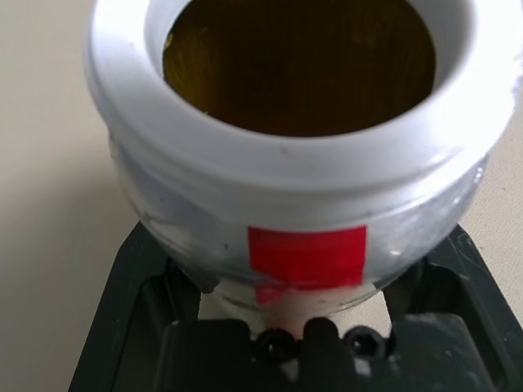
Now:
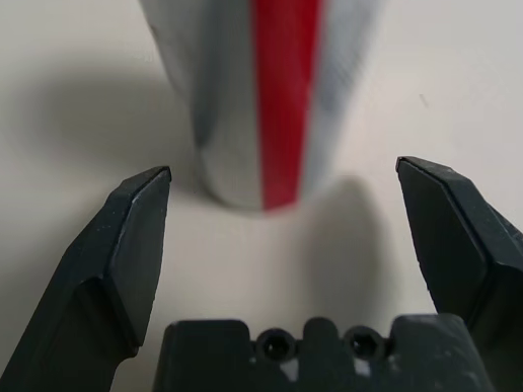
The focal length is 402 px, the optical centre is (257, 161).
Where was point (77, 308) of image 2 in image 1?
on the gripper
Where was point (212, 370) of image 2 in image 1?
on the gripper
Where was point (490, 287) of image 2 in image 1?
on the gripper
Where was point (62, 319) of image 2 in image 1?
on the gripper
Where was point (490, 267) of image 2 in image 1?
on the gripper
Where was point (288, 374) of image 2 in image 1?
on the gripper
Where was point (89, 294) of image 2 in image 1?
on the gripper
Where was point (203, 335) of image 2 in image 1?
on the gripper
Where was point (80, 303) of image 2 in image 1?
on the gripper
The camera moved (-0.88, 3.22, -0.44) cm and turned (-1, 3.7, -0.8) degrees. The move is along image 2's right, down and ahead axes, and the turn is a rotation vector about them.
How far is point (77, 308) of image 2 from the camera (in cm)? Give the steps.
Same point in image 1: it moves with the camera, so can't triangulate
Depth ~ 7.2 cm
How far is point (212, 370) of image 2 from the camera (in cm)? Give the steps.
Same point in image 1: it moves with the camera, so can't triangulate
Depth ~ 5.6 cm
